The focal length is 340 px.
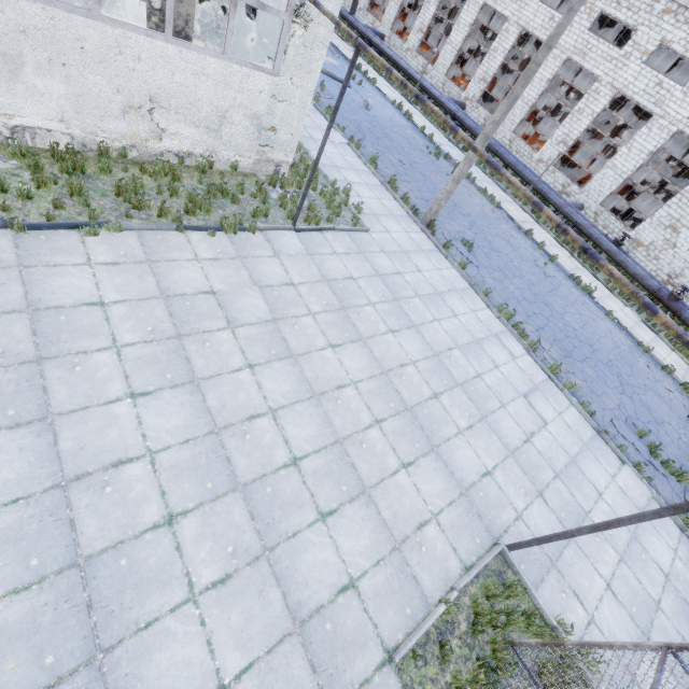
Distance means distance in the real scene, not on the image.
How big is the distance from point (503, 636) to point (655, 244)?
2655 centimetres

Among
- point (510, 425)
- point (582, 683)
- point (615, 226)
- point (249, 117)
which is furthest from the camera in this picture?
point (615, 226)

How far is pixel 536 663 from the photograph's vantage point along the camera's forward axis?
17.5 ft

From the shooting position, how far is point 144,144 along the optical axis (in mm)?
8844

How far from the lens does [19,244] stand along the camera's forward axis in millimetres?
6223

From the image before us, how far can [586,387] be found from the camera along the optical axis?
11703 millimetres

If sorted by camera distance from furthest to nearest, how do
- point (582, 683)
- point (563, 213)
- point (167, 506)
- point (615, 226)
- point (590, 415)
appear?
point (615, 226), point (563, 213), point (590, 415), point (582, 683), point (167, 506)

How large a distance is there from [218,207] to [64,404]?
6230mm

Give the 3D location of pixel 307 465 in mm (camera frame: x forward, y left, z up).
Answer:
(6000, 647, -2109)

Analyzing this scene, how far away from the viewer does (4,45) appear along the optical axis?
21.0 feet

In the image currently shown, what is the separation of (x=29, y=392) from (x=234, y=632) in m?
4.33

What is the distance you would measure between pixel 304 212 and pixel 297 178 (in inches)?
76.2

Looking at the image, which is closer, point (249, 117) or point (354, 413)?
point (354, 413)

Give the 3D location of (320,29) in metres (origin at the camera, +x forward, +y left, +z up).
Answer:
(8.74, 0.61, 7.99)

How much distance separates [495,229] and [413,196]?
497 centimetres

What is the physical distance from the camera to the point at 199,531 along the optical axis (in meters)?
4.80

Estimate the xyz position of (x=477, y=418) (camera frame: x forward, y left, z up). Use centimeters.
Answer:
(852, -329, -182)

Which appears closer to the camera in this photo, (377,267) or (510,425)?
(510,425)

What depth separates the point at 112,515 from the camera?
4.51m

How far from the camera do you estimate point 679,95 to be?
66.1ft

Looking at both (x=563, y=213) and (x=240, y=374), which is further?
(x=563, y=213)

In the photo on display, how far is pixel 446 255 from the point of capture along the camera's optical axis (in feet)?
42.8

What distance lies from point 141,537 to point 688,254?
30.1 meters
